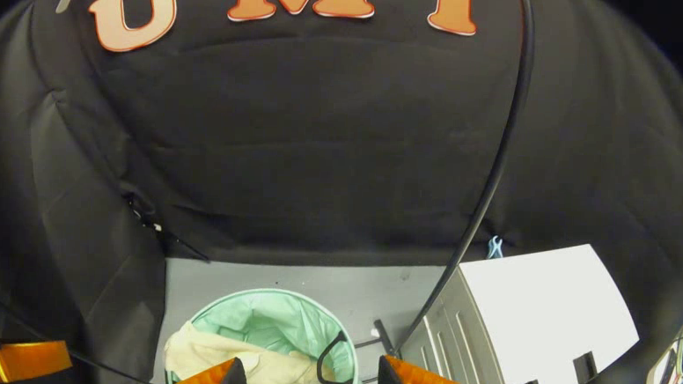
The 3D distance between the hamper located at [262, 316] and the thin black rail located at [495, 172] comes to 738 millimetres.
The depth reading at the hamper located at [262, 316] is 728 millimetres.
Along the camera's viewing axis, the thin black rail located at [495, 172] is 405 millimetres out.
